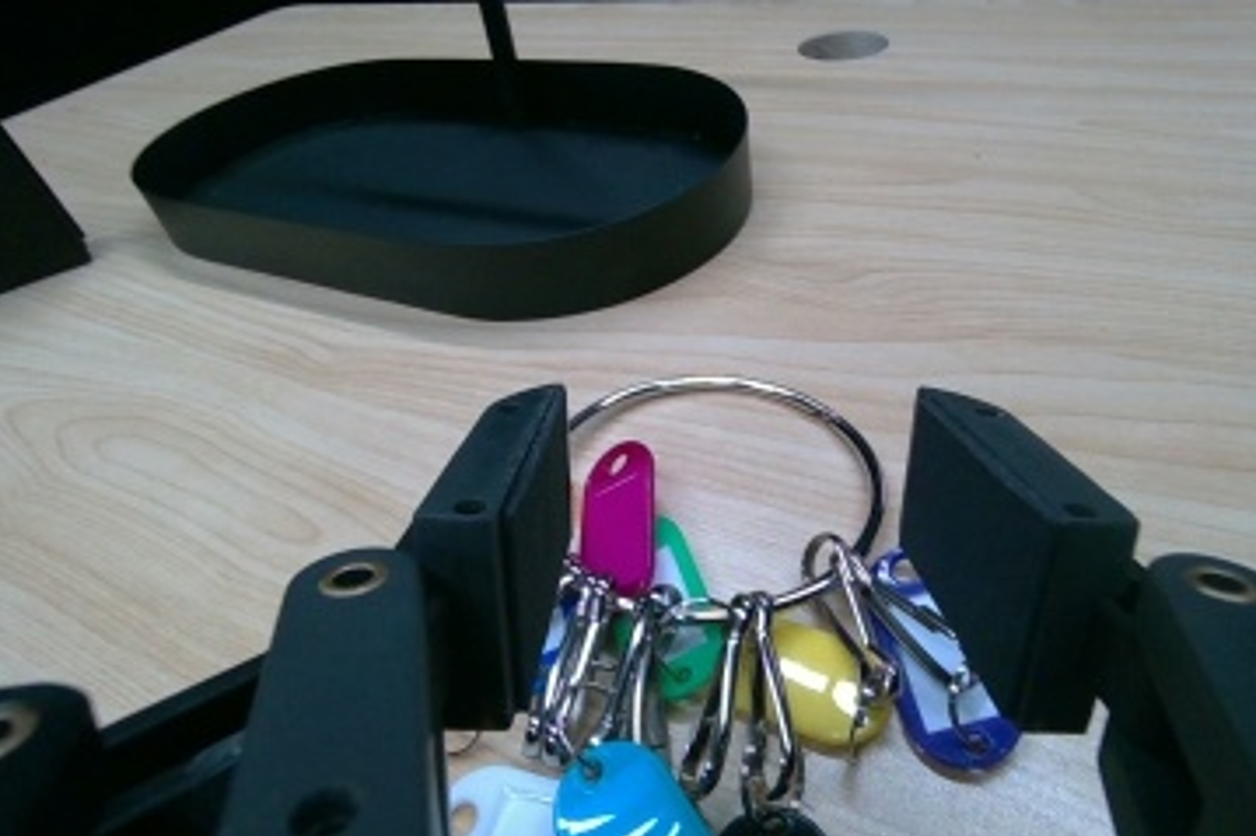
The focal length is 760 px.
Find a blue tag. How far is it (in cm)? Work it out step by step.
Pixel: (621, 795)
Edges: (558, 790), (680, 790)
Apparent span = 680 − 558 = 122 px
True span ≈ 2.1 cm
Distance = focal length × true span ÷ apparent span = 760 × 2.1 ÷ 122 = 13.1 cm
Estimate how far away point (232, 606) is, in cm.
18.5
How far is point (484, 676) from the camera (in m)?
0.076
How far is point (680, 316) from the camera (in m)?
0.250
